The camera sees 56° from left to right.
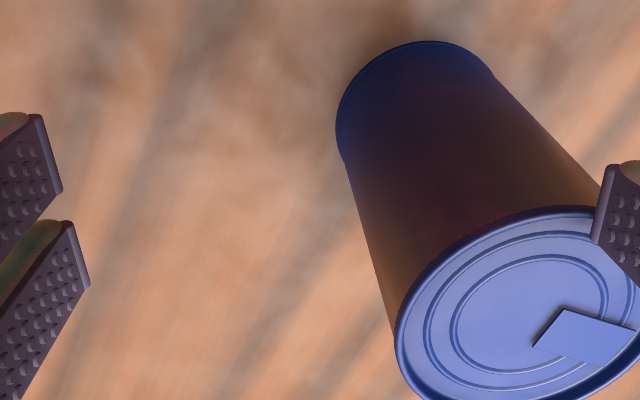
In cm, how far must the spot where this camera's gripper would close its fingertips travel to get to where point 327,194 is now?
13.0

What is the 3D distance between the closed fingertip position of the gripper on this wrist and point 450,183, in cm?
3.4

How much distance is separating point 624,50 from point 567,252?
13.9 cm

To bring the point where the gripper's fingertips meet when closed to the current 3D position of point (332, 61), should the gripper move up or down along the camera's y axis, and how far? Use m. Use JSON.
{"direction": "up", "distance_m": 0.053}

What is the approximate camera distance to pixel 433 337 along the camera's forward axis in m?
0.151

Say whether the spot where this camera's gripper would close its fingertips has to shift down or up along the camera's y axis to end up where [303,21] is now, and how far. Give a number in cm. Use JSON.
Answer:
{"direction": "up", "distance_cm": 6.5}

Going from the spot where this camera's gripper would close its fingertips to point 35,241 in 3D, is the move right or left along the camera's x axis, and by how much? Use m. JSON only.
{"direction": "left", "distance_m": 0.064}

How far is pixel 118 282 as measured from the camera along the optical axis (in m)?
0.276

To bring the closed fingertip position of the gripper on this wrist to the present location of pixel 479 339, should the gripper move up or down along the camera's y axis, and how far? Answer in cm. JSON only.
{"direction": "down", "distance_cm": 3.6}

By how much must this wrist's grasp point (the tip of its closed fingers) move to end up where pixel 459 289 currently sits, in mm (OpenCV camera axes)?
(29, 22, 10)

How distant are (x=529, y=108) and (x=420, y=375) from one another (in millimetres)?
139

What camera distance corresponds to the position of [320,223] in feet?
0.887

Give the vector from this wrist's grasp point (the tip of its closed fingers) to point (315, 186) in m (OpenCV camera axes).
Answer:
(-0.006, -0.005, 0.127)

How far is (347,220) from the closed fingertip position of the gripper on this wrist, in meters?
0.139

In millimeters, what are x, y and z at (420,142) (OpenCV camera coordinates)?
(29, -16, 172)

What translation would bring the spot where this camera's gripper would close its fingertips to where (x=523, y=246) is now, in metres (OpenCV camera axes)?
(0.043, 0.011, 0.005)

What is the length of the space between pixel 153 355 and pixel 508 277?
0.215 metres

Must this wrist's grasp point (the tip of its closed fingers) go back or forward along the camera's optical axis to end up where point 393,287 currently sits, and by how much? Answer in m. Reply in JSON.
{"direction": "forward", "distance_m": 0.019}

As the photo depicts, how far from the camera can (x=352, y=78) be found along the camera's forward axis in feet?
0.771

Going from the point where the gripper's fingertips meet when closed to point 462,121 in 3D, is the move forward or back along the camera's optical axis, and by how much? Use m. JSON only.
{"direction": "forward", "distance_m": 0.039}
